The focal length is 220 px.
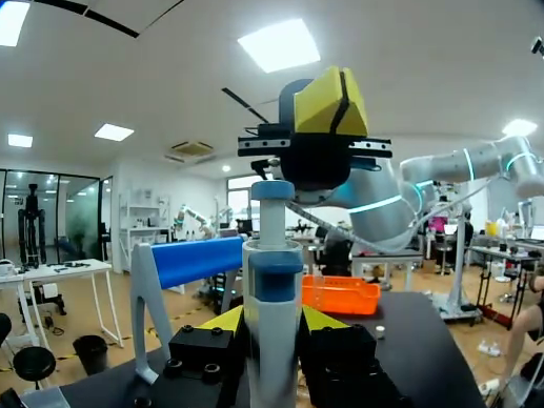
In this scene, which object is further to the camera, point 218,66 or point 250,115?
point 250,115

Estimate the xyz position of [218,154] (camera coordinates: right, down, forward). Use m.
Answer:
(-1.179, -1.120, 4.781)

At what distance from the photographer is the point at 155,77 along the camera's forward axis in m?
1.91

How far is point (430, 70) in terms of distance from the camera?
65.23 inches

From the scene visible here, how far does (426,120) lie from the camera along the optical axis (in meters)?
2.79

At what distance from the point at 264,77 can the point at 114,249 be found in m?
4.42

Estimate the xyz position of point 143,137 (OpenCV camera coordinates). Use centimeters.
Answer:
(-225.8, -123.7, 338.1)

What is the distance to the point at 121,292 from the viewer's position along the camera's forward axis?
104.34 inches

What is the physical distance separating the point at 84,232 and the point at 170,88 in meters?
4.42

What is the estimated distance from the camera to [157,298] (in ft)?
0.85

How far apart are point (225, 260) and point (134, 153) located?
470.9 cm

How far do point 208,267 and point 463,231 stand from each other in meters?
2.68

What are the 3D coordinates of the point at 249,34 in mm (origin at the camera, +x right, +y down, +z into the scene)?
(-179, -1431, 1463)

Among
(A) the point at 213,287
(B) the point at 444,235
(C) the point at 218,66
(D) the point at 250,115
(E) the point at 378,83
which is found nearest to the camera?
(C) the point at 218,66

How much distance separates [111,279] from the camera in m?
3.26

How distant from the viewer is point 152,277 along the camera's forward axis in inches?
10.48

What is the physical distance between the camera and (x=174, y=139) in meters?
3.68

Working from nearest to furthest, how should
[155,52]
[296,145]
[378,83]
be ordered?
[296,145] < [155,52] < [378,83]

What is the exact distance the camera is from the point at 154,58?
160.8 centimetres

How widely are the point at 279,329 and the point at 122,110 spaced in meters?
3.39

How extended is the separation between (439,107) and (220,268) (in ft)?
11.55

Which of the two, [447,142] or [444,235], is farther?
[444,235]

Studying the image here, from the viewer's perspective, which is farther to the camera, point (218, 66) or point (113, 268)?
point (113, 268)
